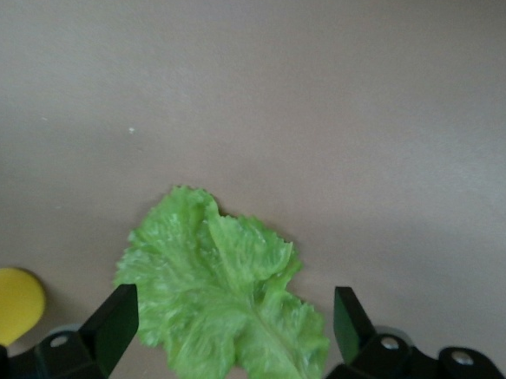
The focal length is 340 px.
Operator: Should a rope on the yellow squeeze bottle seen at [12, 294] be pulled rightwards to centre it in the frame?
Robot: yes
Operator: To spot the yellow squeeze bottle seen at [12, 294] near the end of an edge-to-edge sweep of the photo, should the sweep begin at the right or left edge?
Robot: right
